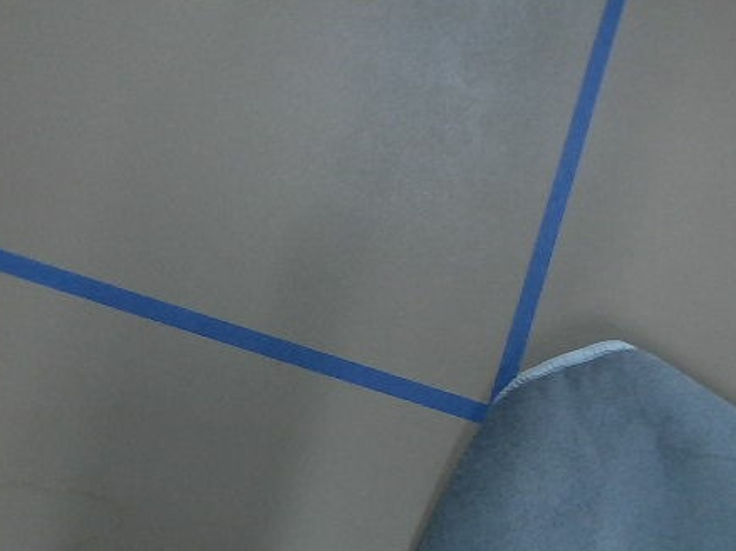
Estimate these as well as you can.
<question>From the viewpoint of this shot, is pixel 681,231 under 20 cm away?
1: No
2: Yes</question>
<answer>1</answer>
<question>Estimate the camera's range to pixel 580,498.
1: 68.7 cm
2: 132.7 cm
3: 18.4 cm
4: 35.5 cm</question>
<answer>4</answer>
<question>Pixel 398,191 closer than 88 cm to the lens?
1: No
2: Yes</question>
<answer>2</answer>
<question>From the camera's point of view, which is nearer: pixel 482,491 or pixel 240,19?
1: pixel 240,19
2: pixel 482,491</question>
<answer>2</answer>
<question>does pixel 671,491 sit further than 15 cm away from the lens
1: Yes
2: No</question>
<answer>1</answer>
